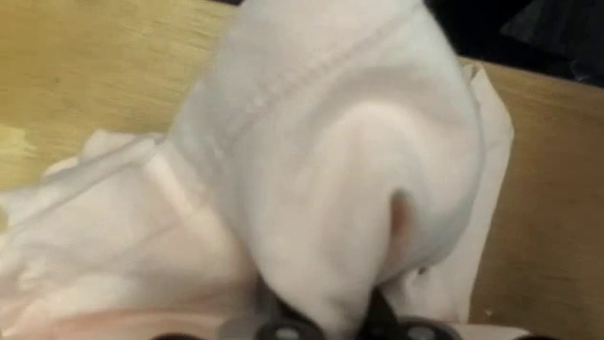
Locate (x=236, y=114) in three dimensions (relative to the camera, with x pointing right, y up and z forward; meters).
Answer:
(-0.015, 0.012, 0.155)

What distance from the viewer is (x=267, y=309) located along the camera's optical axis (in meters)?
0.152

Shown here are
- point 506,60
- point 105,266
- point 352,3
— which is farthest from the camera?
point 506,60

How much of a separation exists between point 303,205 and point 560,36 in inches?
42.76

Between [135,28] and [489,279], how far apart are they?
16.4cm

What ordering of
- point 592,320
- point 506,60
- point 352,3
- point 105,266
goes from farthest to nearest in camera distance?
1. point 506,60
2. point 592,320
3. point 105,266
4. point 352,3

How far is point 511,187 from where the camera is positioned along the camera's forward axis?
27.3 cm

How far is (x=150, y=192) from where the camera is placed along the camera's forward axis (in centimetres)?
17.1

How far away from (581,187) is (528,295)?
43 mm

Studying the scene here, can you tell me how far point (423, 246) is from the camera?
149 mm

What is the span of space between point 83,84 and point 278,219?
0.157 metres

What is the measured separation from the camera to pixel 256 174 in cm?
15.0

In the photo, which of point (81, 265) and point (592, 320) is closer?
point (81, 265)

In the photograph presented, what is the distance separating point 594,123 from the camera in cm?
27.5

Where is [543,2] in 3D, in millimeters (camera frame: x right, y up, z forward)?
(353, 249, 1145)

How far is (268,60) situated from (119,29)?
14.5cm

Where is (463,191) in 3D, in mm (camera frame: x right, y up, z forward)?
(31, -4, 147)

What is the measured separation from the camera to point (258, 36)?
150 millimetres

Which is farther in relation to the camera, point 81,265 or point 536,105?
point 536,105

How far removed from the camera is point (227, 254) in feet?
0.549

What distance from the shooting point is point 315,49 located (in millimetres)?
143

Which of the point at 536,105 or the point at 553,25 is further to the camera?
the point at 553,25
